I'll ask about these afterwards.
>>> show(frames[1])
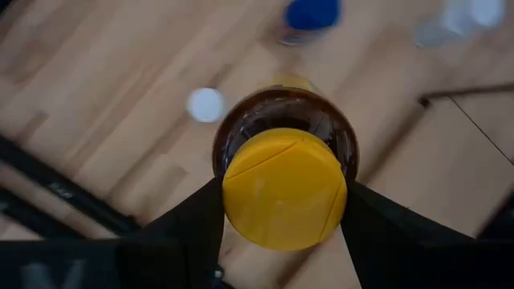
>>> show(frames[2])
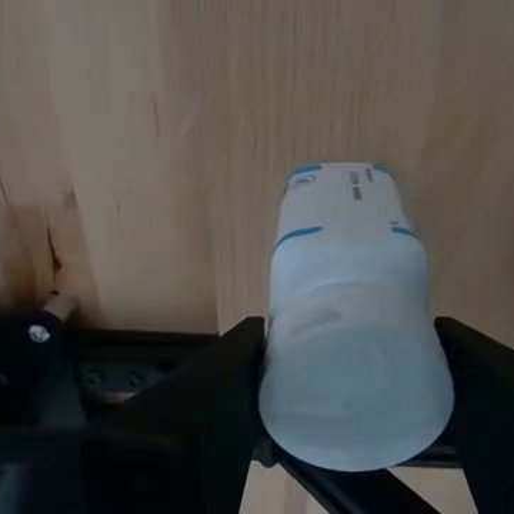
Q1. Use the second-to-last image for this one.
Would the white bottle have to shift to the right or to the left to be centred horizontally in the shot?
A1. left

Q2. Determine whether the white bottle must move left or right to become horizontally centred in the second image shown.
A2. left

